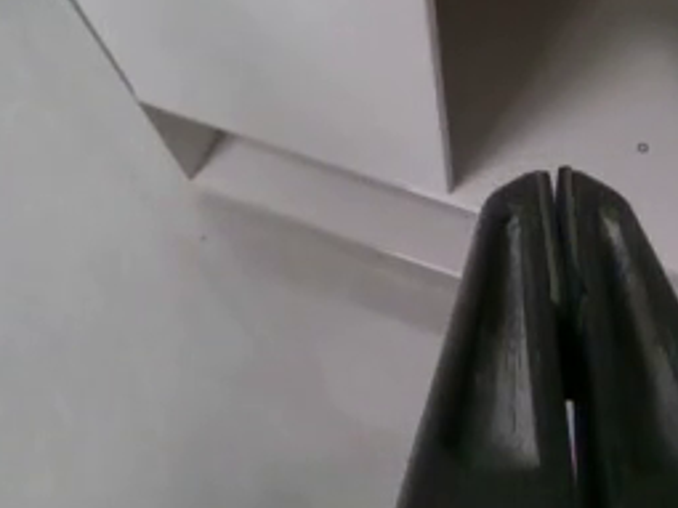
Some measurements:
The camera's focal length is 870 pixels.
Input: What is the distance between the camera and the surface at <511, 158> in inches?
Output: About 27.0 inches
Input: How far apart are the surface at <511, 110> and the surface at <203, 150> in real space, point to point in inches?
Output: About 12.4 inches
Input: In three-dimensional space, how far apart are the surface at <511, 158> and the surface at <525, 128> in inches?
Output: About 1.0 inches
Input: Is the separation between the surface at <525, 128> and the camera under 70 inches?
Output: Yes
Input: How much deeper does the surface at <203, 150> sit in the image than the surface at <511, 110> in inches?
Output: About 6.6 inches
